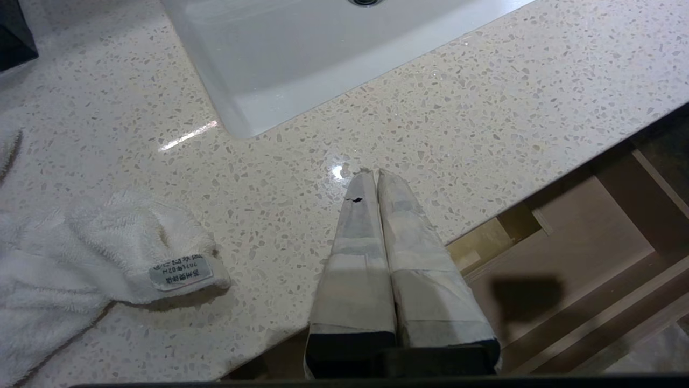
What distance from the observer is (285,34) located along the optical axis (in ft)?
1.469

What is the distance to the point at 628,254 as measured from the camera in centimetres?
79.1

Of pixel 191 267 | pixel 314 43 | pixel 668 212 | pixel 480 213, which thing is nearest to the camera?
pixel 191 267

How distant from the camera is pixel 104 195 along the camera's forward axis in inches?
9.14

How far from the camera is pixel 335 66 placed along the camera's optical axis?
0.433m

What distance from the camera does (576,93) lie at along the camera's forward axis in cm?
25.1

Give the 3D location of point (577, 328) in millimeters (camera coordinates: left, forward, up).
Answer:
(-486, 708, -265)

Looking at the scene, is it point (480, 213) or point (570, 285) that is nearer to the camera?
point (480, 213)

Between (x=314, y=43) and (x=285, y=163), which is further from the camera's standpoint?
(x=314, y=43)

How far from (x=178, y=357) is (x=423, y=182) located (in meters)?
0.184

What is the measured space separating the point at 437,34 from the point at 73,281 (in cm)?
45.9

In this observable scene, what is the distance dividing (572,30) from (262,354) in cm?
32.7

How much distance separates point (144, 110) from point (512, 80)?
272 millimetres

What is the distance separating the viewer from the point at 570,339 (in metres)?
0.696

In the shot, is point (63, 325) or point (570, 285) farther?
point (570, 285)

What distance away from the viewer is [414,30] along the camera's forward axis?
1.496ft

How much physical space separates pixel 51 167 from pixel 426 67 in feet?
0.909

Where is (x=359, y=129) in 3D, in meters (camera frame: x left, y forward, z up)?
(-0.011, 0.243, 0.050)

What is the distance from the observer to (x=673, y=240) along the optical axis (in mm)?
739

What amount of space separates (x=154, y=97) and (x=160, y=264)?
142 mm

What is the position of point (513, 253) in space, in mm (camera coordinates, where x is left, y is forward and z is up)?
(-393, 794, -123)

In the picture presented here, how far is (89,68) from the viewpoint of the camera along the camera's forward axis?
0.264 m

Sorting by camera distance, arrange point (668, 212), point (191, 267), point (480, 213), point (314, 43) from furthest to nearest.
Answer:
1. point (668, 212)
2. point (314, 43)
3. point (480, 213)
4. point (191, 267)
